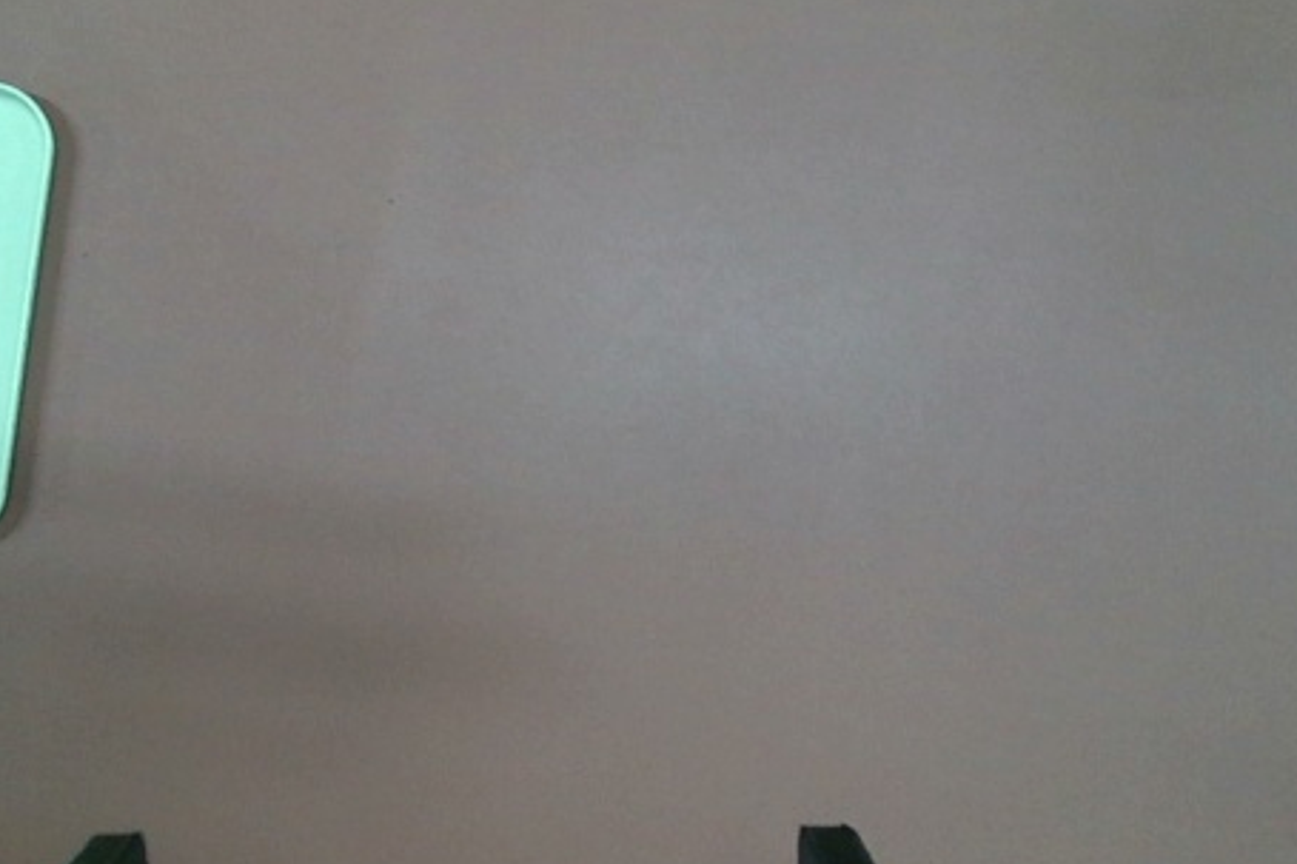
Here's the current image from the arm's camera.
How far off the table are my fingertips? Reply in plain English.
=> To bring its tips level with the table, the hand must descend 47.8 cm.
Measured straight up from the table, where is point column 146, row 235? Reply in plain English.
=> Point column 146, row 235 is 0.0 cm above the table.
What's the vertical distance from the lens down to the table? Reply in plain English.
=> The lens's height over the table is 63.8 cm.
